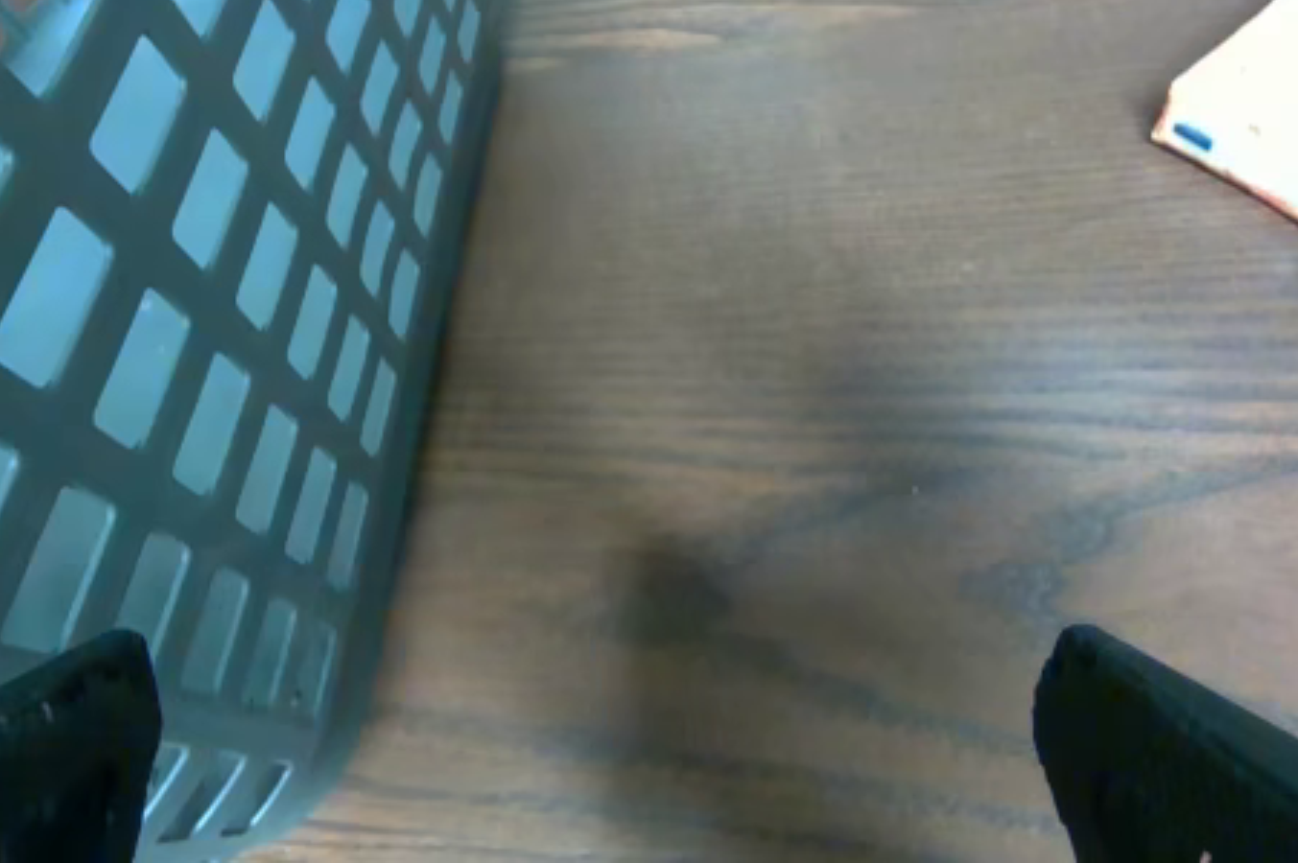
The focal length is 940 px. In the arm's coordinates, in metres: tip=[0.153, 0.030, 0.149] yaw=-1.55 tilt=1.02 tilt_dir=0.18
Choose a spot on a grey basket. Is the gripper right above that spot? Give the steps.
Grey basket: at (82, 76)
Where the gripper would land: (748, 812)
Offset right in the image ≈ -0.071 m
Offset up in the image ≈ 0.082 m
Image right, in the arm's axes = (cos(yaw), sin(yaw)) = (cos(-1.55), sin(-1.55)) = (0.021, -1.000)
Image up, in the arm's axes = (-sin(yaw), cos(yaw)) = (1.000, 0.021)
Move = offset right × image right + offset up × image up = -0.071 × (0.021, -1.000) + 0.082 × (1.000, 0.021) = (0.081, 0.073) m
Target = tip + move = (0.153, 0.030) + (0.081, 0.073) = (0.234, 0.103) m
Distance to move = √(0.081² + 0.073²) = 0.109 m
Lined up (within 0.02 m)? 0.109 ≥ 0.02, so no
